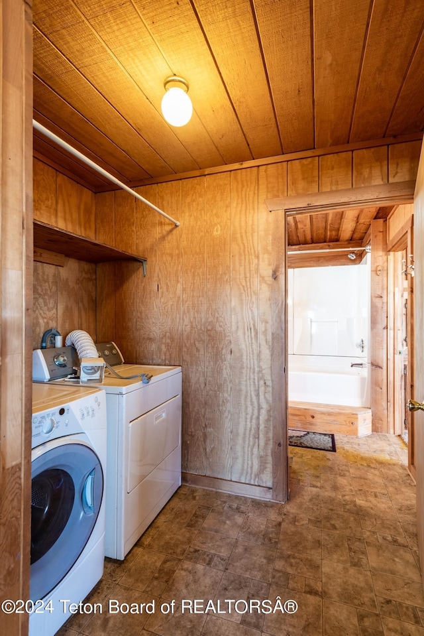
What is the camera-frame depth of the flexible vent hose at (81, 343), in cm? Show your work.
Edges: (71, 332), (97, 358)
Actual span across the view ≈ 23.7 cm
Span in the image = √((97 − 71)² + (358 − 332)²) = 37 px
Focal length ≈ 290 px
Depth = focal length × actual span / span in the image = 290 × 23.7 / 37 = 185.8 cm
